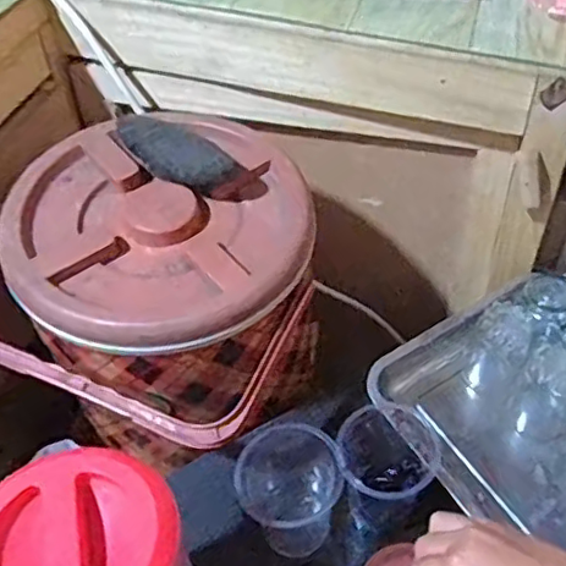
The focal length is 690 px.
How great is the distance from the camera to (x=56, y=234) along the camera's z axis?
649 mm

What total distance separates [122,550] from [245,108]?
0.521 meters

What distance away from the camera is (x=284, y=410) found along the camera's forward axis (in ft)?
2.503

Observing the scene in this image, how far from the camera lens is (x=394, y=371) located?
2.436 ft

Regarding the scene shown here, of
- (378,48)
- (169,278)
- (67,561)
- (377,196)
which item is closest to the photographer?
(67,561)

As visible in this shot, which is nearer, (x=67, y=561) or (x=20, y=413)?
(x=67, y=561)

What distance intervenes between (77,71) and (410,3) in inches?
15.34

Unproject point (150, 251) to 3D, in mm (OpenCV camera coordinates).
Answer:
(-114, -29, 643)

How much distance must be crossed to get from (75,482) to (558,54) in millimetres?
565

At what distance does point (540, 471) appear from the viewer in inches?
26.68

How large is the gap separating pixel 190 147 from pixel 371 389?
303 mm

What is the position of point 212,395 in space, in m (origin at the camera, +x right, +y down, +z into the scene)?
(-0.064, 0.106, 0.670)

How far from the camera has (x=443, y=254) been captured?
0.890m

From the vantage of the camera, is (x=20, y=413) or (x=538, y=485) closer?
(x=538, y=485)

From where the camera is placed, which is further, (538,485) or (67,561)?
(538,485)

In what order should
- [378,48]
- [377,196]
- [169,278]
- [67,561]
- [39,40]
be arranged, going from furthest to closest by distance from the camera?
[377,196] > [39,40] > [378,48] > [169,278] > [67,561]

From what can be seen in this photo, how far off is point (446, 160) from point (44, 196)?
0.428 meters

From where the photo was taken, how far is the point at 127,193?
0.676 metres

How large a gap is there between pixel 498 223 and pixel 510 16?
9.27 inches

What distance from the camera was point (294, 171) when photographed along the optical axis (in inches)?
26.63

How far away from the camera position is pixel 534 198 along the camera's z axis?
0.717 metres

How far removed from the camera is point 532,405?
2.329 ft

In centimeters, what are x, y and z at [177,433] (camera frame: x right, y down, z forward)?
(-8.8, 13.1, 62.4)
